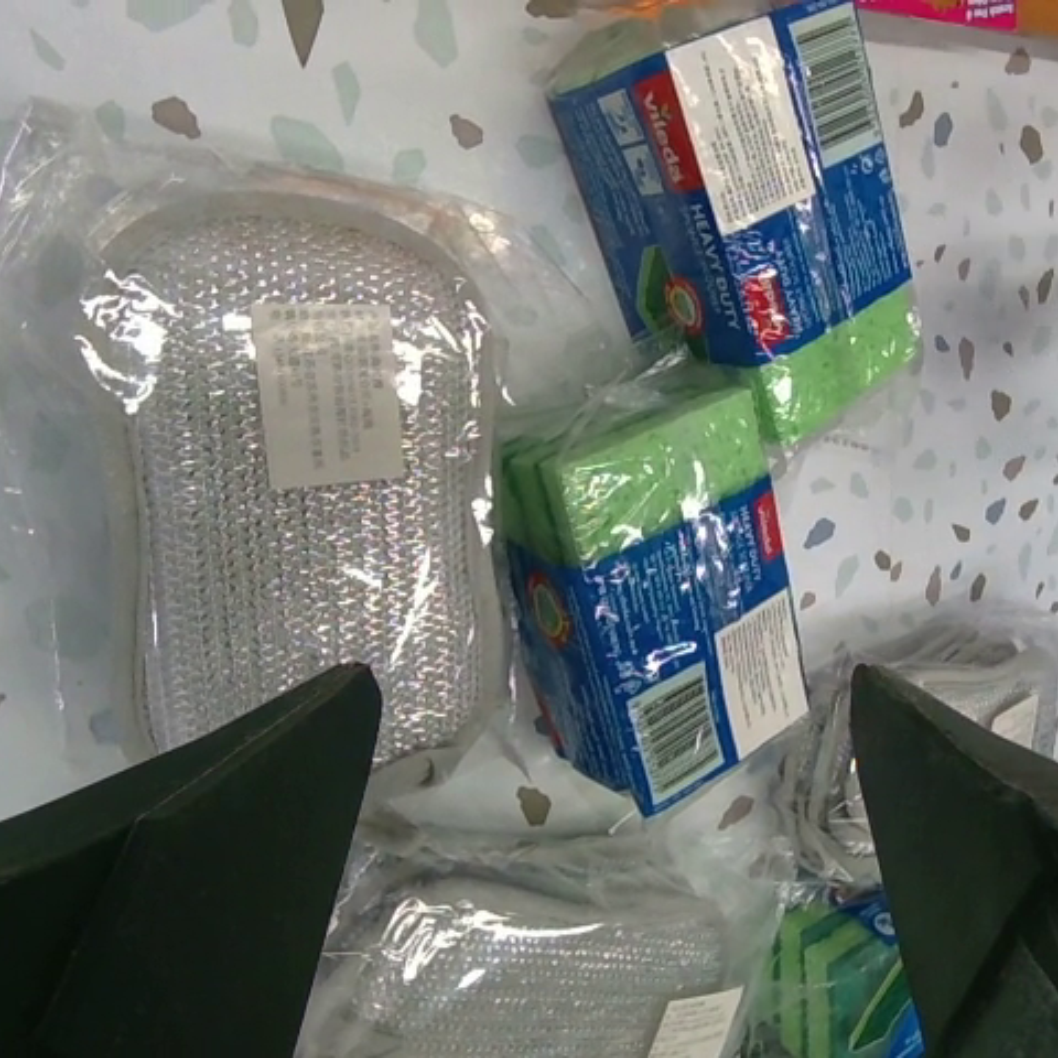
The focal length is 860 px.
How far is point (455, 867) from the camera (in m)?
0.254
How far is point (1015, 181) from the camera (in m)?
0.419
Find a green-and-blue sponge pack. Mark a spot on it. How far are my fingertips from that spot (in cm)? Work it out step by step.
Where the fingertips would meet: pixel (610, 678), depth ≈ 14.8 cm
Green-and-blue sponge pack: pixel (728, 159), depth ≈ 23.6 cm
Ahead = object depth − fingertip depth = 23.6 − 14.8 = 8.8 cm
Right of the fingertips ≈ 2.8 cm
Down from the fingertips ≈ -12.8 cm
Total distance = √(ahead² + right² + down²) = √(8.8² + 2.8² + (-12.8)²) = 15.8 cm
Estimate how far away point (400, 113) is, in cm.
24.5
